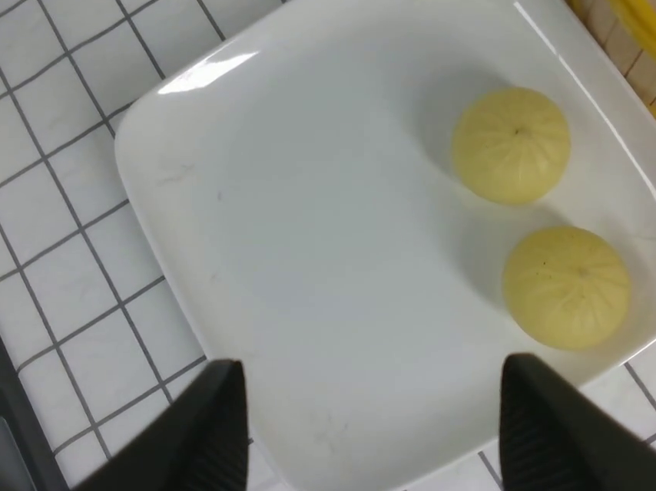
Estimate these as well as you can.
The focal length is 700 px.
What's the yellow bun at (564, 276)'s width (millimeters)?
56 mm
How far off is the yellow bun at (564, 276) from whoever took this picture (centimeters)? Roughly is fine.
30 cm
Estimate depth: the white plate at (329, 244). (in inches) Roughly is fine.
14 in
